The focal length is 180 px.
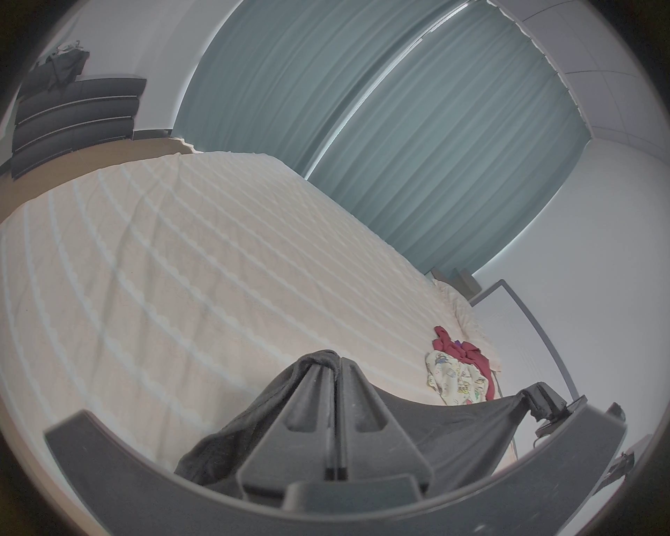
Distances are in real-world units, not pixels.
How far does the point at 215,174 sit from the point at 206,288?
0.48m

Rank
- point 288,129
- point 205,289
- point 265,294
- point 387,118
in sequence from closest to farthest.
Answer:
1. point 205,289
2. point 265,294
3. point 387,118
4. point 288,129

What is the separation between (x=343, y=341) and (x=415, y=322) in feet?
1.36

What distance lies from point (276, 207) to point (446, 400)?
0.87 metres

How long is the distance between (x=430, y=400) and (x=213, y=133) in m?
2.28

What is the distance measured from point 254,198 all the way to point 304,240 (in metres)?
0.23

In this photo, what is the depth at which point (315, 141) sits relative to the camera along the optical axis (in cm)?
118.3

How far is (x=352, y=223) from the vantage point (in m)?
1.03

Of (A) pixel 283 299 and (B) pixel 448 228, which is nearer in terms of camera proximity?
(A) pixel 283 299

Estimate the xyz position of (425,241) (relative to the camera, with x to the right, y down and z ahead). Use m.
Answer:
(0.805, -0.235, 1.484)

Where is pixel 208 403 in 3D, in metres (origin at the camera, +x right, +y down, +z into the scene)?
(-0.163, 0.177, 0.169)

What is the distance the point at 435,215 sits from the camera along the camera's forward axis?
1.34 m

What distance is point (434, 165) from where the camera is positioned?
45.00 inches

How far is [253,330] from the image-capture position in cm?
28.6

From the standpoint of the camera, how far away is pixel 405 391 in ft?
1.28

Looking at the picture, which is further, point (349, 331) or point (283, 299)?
point (349, 331)

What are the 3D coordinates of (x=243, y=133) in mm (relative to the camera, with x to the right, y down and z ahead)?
(-769, -1135, 1213)

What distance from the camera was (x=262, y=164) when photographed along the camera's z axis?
831mm

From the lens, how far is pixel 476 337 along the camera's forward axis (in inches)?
32.98

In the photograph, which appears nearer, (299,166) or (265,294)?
(265,294)

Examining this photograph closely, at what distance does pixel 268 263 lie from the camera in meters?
0.42

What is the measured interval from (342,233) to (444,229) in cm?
109.3

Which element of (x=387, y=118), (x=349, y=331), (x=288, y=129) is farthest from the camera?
(x=288, y=129)
